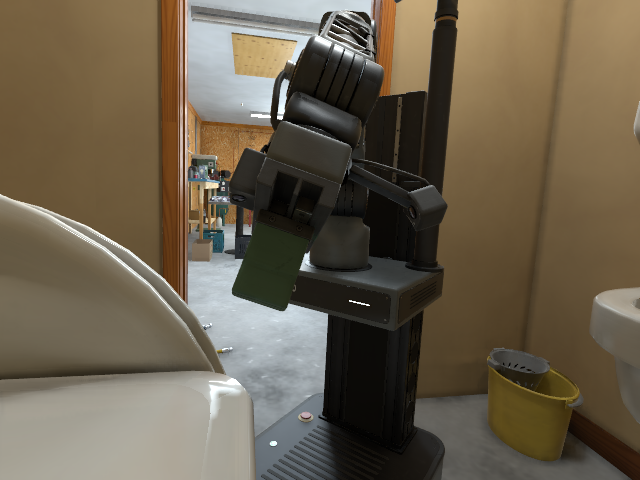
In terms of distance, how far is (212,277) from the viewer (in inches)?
152.02

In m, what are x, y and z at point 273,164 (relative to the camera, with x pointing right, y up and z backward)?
(-0.030, 0.049, -0.241)

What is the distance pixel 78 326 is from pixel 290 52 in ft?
14.626

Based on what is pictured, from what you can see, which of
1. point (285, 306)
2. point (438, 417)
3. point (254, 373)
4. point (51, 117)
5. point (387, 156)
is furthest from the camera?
point (254, 373)

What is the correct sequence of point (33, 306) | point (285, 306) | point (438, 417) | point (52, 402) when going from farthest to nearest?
1. point (438, 417)
2. point (285, 306)
3. point (33, 306)
4. point (52, 402)

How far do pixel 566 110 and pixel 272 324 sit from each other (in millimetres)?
2076

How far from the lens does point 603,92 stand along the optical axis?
1.453 metres

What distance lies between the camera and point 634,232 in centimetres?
132.6

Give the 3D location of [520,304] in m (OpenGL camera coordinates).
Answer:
(0.966, -0.311, -1.793)

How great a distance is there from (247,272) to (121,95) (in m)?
1.384

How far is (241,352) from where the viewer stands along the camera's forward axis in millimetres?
2151

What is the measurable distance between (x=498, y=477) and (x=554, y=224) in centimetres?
106.2

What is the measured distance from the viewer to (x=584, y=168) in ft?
5.010

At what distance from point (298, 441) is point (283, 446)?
0.151ft

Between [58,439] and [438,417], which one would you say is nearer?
[58,439]

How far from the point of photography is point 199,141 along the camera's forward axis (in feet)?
28.926

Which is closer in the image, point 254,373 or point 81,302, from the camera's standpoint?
point 81,302

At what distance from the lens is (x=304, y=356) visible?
2.139m

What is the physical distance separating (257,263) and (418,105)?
2.635ft

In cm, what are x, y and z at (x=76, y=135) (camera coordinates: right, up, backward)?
(-86.8, 37.3, -132.7)

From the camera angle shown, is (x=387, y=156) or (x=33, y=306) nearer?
(x=33, y=306)

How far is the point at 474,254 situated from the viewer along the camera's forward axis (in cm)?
170.6

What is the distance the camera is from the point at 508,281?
69.35 inches
